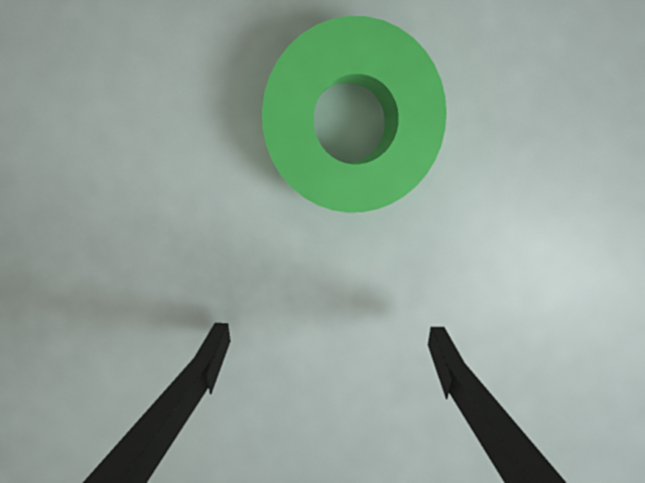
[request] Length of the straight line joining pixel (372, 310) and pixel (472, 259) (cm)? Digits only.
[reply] 5.4
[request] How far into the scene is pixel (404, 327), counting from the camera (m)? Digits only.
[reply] 0.182
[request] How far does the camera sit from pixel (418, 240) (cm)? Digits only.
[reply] 17.1
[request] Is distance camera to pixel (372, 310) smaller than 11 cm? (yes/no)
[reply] no
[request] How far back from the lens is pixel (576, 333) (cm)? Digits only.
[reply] 19.4
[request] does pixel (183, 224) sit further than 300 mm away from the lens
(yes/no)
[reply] no
